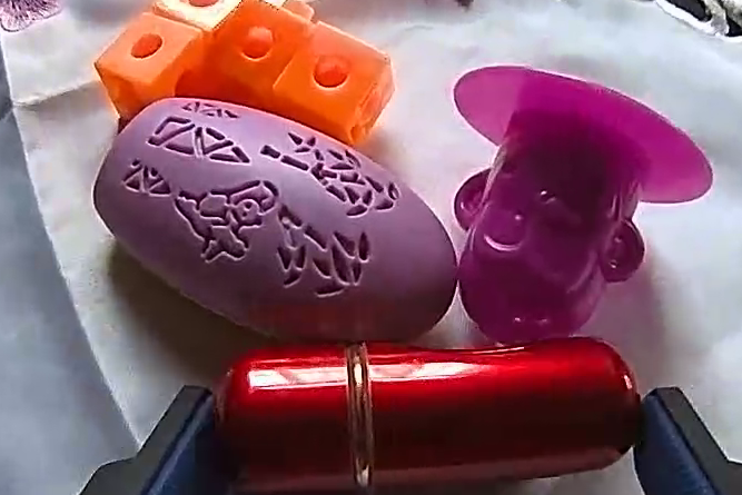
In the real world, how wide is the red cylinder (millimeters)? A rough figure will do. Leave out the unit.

22

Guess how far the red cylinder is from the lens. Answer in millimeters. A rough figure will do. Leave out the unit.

103

